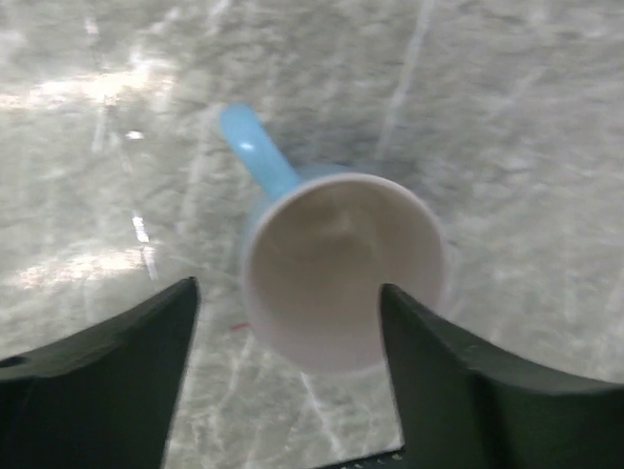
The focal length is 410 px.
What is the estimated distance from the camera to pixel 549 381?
0.065 metres

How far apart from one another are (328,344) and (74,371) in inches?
4.57

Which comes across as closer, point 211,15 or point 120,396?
point 120,396

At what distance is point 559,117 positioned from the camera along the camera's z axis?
26.8 cm

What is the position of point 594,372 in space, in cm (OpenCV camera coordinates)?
(22.9, 11.2, 33.3)

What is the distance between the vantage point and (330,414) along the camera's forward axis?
29.5cm

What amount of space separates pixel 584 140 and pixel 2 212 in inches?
14.14

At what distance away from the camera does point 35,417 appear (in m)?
0.061

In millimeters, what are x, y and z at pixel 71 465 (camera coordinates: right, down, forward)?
(-44, 42, 73)

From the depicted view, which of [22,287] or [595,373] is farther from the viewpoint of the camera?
[595,373]

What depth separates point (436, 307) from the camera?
0.167m

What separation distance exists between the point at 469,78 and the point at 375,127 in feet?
0.212

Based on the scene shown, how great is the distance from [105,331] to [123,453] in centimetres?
2.8

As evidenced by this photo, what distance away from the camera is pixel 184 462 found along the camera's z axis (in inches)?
11.16

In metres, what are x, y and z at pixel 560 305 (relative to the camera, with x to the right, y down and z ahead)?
(0.186, 0.053, 0.308)

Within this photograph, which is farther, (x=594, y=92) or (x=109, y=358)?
(x=594, y=92)

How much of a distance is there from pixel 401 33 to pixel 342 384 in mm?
229

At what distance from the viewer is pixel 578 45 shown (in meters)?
0.257

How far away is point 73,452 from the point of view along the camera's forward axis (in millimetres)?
72

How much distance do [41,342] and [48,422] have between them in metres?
0.219

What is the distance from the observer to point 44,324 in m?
0.240

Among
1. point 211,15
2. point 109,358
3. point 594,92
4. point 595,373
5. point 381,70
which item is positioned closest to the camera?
point 109,358

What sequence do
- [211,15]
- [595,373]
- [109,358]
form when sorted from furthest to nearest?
[595,373] > [211,15] > [109,358]
